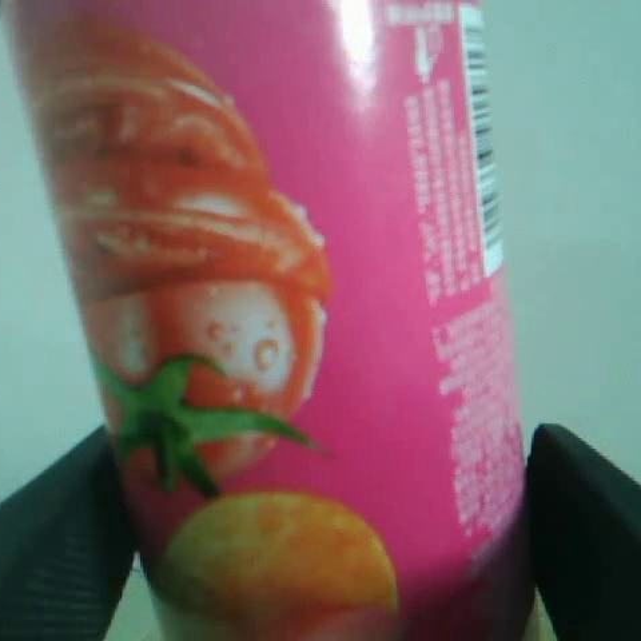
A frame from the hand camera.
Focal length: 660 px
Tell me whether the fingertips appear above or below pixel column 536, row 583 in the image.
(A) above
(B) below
A
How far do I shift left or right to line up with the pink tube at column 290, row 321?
Left by 6 millimetres.
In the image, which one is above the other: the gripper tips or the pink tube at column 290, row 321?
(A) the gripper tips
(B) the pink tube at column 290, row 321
B
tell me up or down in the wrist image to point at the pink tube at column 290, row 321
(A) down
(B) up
B
